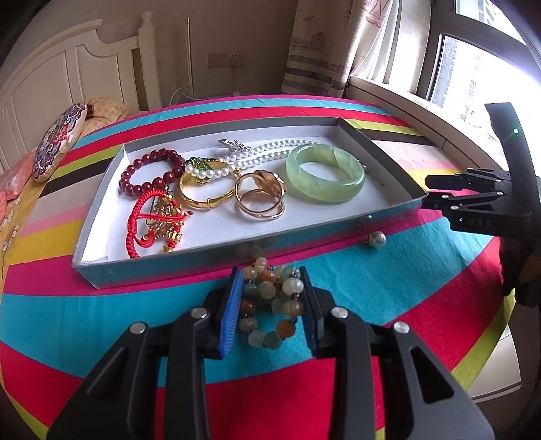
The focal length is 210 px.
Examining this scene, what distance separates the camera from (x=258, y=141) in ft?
0.814

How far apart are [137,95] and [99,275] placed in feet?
3.589

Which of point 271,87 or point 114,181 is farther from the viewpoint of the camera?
point 271,87

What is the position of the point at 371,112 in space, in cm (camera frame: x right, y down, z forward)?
(25.6, -27.9, 42.7)

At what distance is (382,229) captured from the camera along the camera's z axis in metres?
0.166

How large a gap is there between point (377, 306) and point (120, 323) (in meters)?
0.174

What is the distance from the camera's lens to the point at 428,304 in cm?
11.8

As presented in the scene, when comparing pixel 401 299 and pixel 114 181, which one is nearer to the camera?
pixel 401 299

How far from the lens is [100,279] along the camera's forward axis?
103 millimetres

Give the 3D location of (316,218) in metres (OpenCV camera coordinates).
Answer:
(0.038, -0.004, 0.168)

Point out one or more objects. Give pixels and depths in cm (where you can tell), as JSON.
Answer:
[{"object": "loose pearl", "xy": [378, 239], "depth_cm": 14.6}, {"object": "striped bedspread", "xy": [84, 325]}, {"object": "green bangle", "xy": [325, 173]}, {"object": "bunched bead bracelet", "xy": [271, 294]}]

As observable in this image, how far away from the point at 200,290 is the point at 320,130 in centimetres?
24.9

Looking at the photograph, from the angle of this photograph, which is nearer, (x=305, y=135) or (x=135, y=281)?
(x=135, y=281)

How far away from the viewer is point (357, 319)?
0.233 ft

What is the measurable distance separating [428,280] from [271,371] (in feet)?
0.465

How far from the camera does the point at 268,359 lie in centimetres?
9.9

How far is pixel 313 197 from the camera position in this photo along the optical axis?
0.583ft

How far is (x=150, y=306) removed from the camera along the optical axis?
0.371 ft
